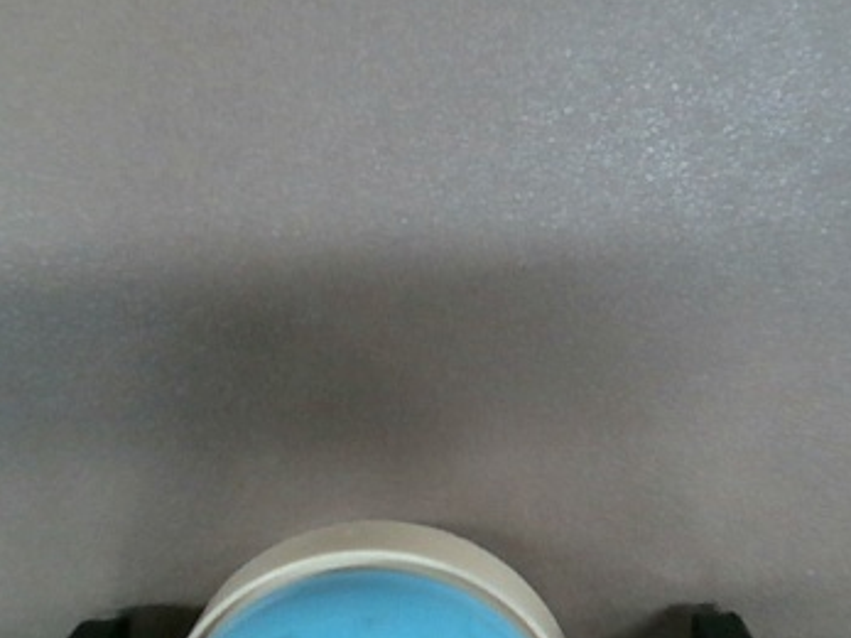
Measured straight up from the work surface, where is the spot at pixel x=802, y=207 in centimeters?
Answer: approx. 0.0 centimetres
